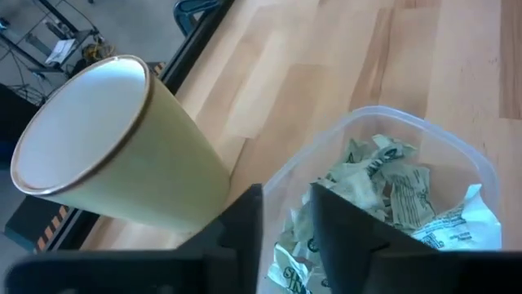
**If I'm looking through this camera, how far away is the packet at pixel (284,260), in centimeters? Just the number.**
16.9

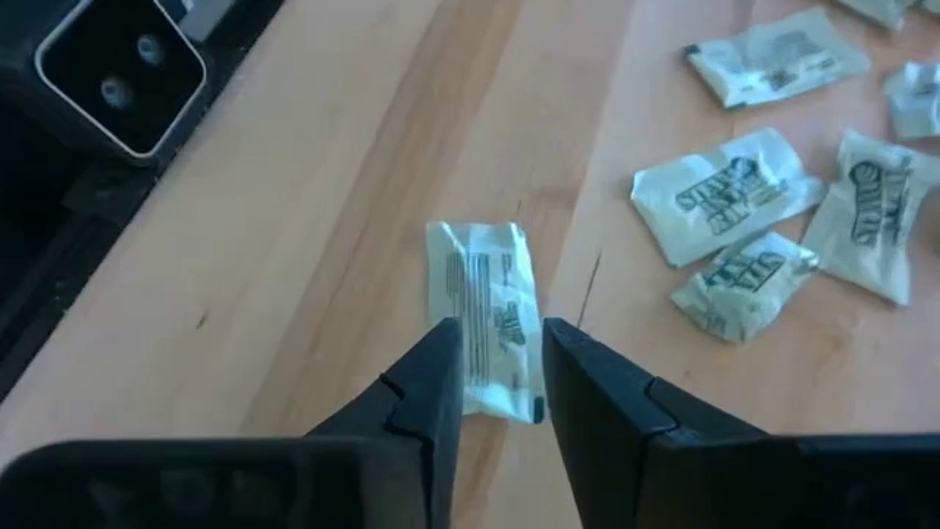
**If I'm looking through this camera, how far away is the lone packet, in centimeters? Just the number.**
14.1

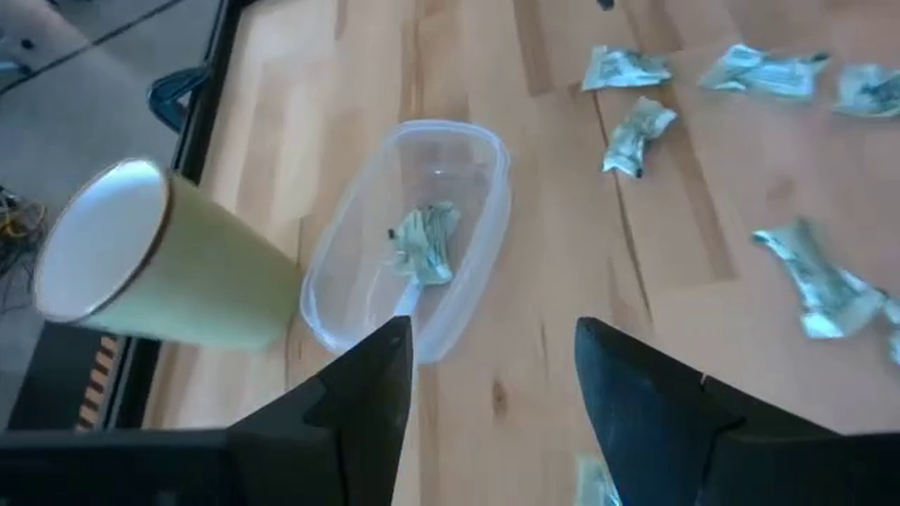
**If I'm looking through this camera, how far away is the packet, in centimeters? Just the number.**
27.8

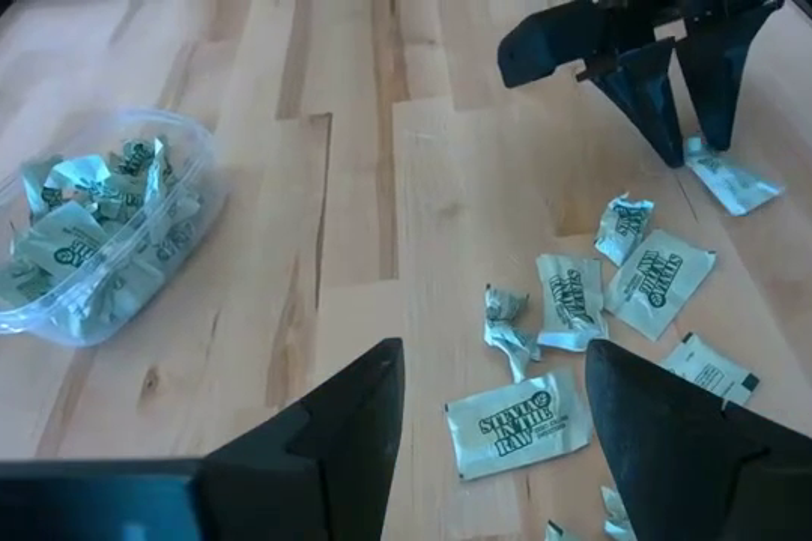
**If I'm looking through this camera, how far away is the packet at pixel (516,426), in centimeters? Just the number.**
20.7

